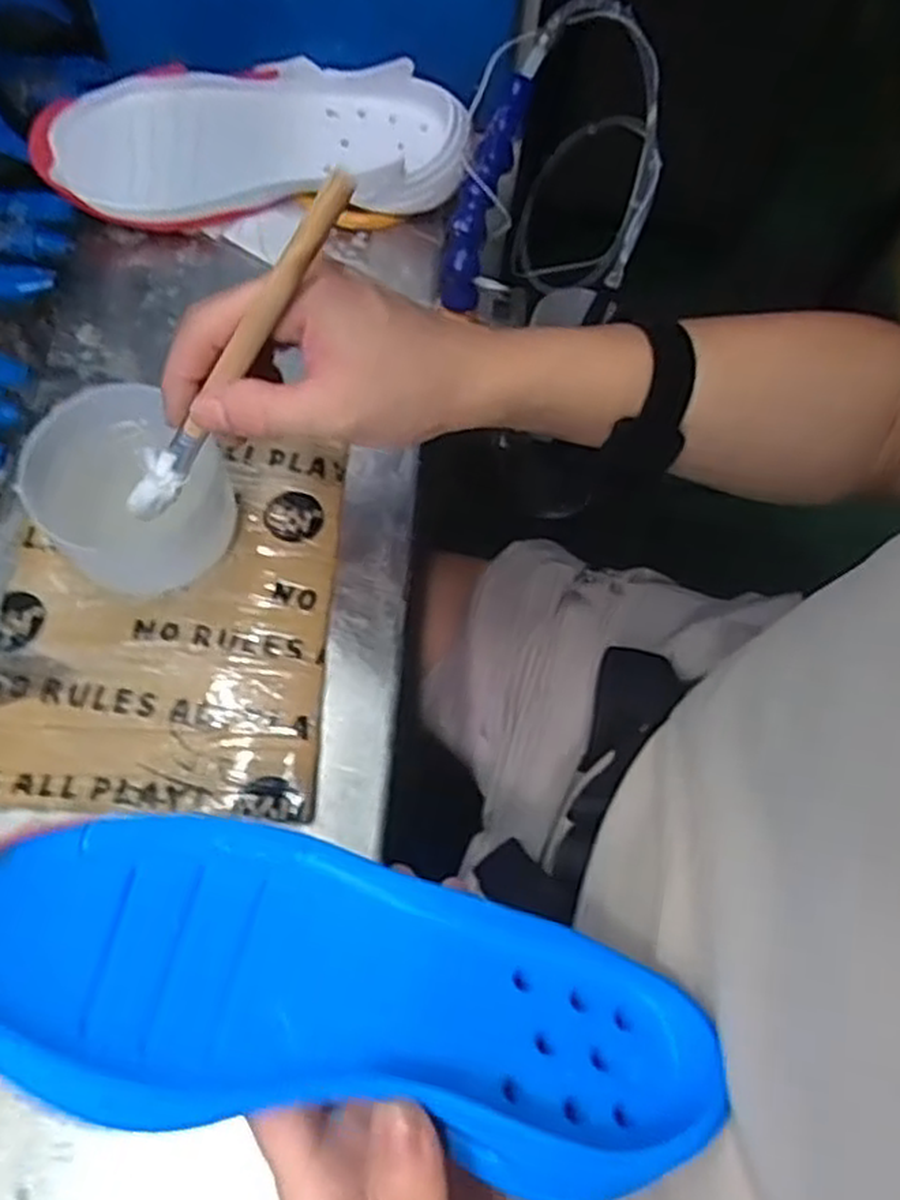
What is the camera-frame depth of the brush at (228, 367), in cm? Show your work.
Edge pixels: (350, 176), (140, 518)
Actual size parallel to the image plane ≈ 15.9 cm
Apparent size = √((350 − 140)² + (518 − 176)²) = 401 px
Focal length ≈ 860 px
Depth = focal length × actual size / apparent size = 860 × 15.9 / 401 = 34.1 cm
